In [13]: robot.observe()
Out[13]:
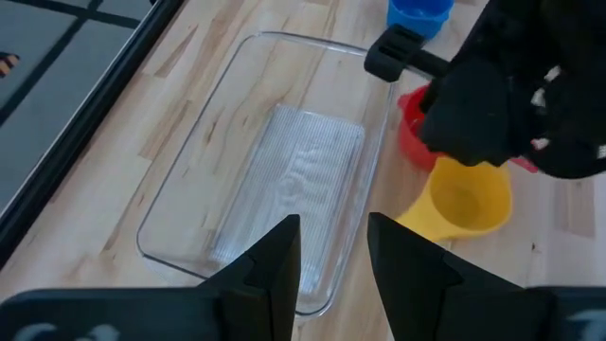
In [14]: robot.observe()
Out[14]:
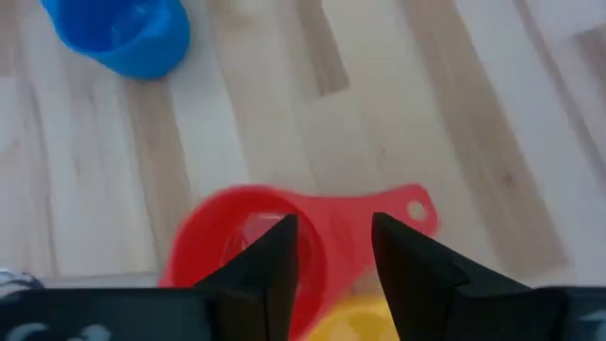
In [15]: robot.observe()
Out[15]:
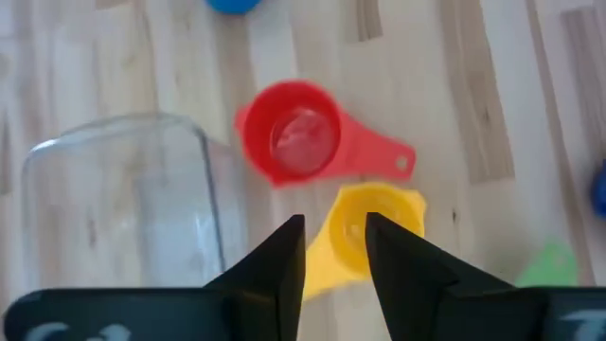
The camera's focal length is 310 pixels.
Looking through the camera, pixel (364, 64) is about 29.2 centimetres away.
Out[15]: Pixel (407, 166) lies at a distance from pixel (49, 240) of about 39.6 centimetres.
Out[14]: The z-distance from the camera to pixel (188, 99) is 22.8 centimetres.
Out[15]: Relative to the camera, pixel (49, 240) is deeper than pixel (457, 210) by 7.4 centimetres.
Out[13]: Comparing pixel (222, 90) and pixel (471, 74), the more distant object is pixel (222, 90).
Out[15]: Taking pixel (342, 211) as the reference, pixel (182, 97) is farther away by 6.8 centimetres.
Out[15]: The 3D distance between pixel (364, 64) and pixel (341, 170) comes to 11.7 centimetres.
